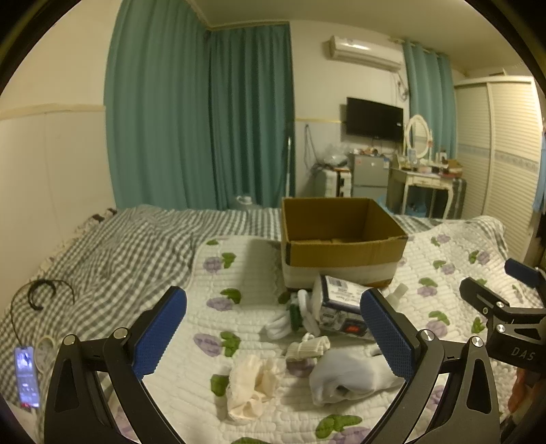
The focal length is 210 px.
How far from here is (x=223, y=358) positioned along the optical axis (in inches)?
9.66

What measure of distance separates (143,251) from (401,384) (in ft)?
1.69

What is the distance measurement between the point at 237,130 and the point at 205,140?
0.38m

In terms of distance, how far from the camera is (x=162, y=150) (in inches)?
46.42

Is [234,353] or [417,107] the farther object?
[417,107]

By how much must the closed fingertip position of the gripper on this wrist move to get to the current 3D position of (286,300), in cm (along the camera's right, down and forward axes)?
(2.7, 8.7, 22.2)

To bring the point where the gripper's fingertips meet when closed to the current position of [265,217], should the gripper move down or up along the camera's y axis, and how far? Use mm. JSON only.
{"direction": "up", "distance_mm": 70}

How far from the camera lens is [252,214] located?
2.176ft

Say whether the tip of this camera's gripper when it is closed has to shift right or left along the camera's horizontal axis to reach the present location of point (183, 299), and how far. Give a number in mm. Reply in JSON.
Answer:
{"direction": "left", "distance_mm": 46}

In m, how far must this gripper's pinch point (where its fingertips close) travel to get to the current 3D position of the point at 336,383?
0.14

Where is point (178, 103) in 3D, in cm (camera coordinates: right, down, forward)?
(-71.0, -96.2, 128.5)

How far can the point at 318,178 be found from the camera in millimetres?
2019

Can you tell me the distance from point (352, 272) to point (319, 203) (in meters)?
0.19

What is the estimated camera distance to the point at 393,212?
81.48 inches

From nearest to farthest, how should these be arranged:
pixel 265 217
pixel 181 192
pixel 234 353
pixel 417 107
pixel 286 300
pixel 234 353, pixel 286 300, pixel 265 217, pixel 181 192, pixel 417 107

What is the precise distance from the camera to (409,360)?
5.3 centimetres

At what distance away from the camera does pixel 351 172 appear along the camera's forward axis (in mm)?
1836

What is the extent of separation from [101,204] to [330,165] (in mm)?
1829

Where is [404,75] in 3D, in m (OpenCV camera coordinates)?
(1.633, -1.890, 1.663)

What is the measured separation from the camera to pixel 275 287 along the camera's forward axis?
0.38 meters

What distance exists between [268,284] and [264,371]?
19.8 centimetres

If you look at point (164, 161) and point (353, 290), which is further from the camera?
point (164, 161)

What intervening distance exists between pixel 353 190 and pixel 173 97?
1.74m

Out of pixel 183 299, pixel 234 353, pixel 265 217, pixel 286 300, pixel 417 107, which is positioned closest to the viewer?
pixel 183 299

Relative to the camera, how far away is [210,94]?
187.1 centimetres

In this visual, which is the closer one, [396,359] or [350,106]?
[396,359]

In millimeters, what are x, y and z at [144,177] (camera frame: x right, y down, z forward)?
(-729, -304, 1031)
